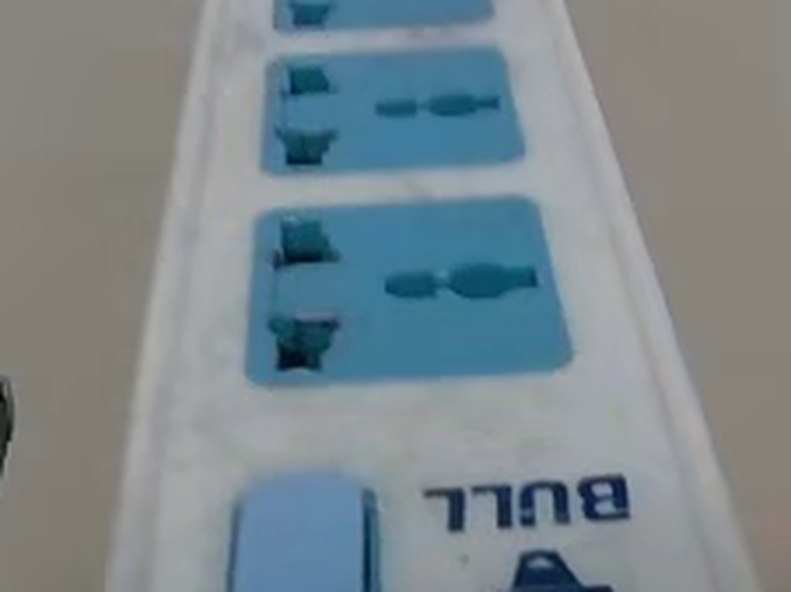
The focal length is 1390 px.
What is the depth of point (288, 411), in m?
0.128
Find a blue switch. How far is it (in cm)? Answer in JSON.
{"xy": [302, 565], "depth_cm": 11.1}
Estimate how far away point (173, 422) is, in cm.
12.8
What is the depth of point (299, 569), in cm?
11.1
